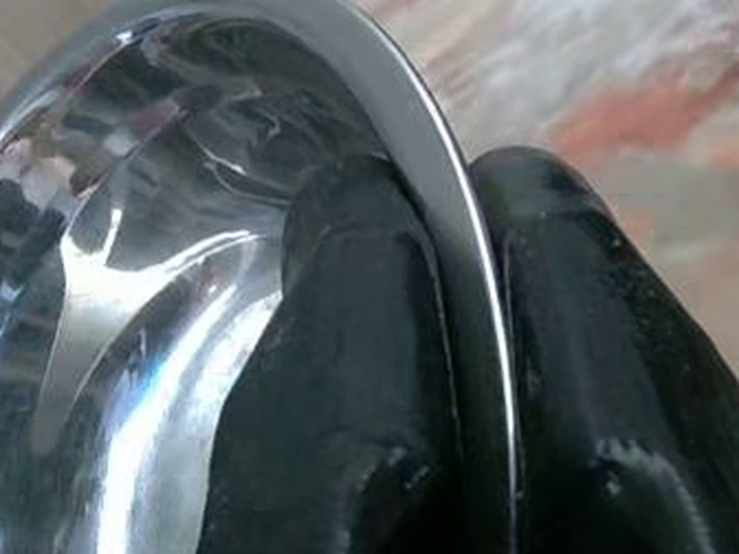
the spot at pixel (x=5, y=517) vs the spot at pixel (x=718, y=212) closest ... the spot at pixel (x=5, y=517)
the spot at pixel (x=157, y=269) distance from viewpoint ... 17 cm
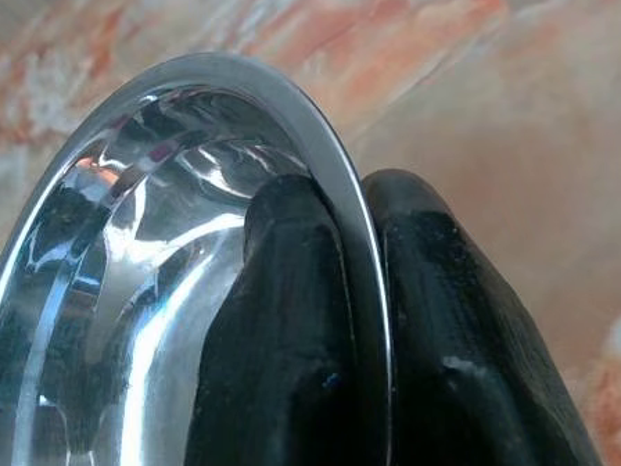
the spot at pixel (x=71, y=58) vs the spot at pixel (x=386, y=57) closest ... the spot at pixel (x=386, y=57)
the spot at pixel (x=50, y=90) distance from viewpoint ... 49 cm
